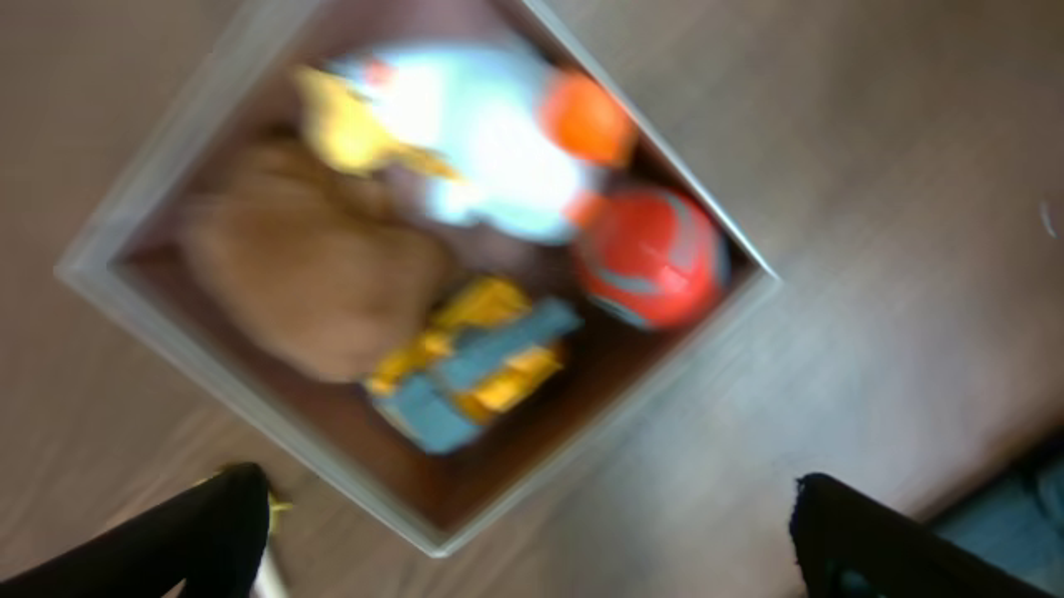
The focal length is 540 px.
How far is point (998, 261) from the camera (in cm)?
29.4
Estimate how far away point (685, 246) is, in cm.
20.8
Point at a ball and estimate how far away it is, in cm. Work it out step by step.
Location: (652, 248)
Opposite edges: (598, 216), (710, 304)
Apparent span = √((710 − 598)² + (304 − 216)²) = 142 px
Physical span ≈ 5.8 cm
Depth = focal length × physical span ÷ apparent span = 540 × 5.8 ÷ 142 = 22.1 cm
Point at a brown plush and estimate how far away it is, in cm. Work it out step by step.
Location: (326, 279)
Opposite edges: (231, 175), (400, 344)
Apparent span = √((400 − 231)² + (344 − 175)²) = 239 px
Physical span ≈ 9.8 cm
Depth = focal length × physical span ÷ apparent span = 540 × 9.8 ÷ 239 = 22.1 cm
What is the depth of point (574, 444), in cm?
23.7
